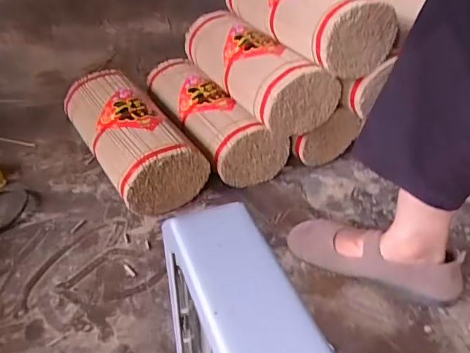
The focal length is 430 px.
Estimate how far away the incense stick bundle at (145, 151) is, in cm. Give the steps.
Edge pixels: (92, 73), (181, 206)
Real size: about 29.0 cm
Apparent size = sqrt((181 - 92)^2 + (206 - 73)^2) = 160 px
Distance = focal length * real size / apparent size = 430 * 29.0 / 160 = 77.9 cm
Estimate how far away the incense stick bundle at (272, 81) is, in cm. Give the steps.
Edge pixels: (187, 31), (329, 117)
Real size: about 31.4 cm
Apparent size = sqrt((329 - 187)^2 + (117 - 31)^2) = 166 px
Distance = focal length * real size / apparent size = 430 * 31.4 / 166 = 81.3 cm
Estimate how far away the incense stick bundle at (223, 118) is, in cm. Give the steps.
Edge pixels: (148, 74), (276, 174)
Real size: about 31.9 cm
Apparent size = sqrt((276 - 148)^2 + (174 - 74)^2) = 162 px
Distance = focal length * real size / apparent size = 430 * 31.9 / 162 = 84.7 cm
